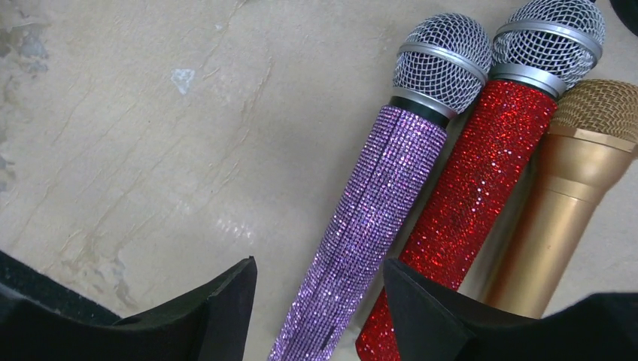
Is the gold microphone seen at (587, 147) within a radius of 20cm around the gripper fingertips? Format: JSON
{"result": true}
How far is the glittery purple microphone seen at (444, 62) in front of your fingers, counting only the gripper's forward direction in cm? Format: JSON
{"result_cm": 7.6}
In this picture, how far from the camera is the glittery red microphone seen at (548, 41) in cm? Format: JSON
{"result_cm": 15.8}
need to line the fingers up with the glittery red microphone seen at (548, 41), which way, left or right? Format: JSON
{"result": "right"}
Which way must you shift to be aligned with the glittery purple microphone seen at (444, 62): left or right? Format: JSON
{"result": "right"}
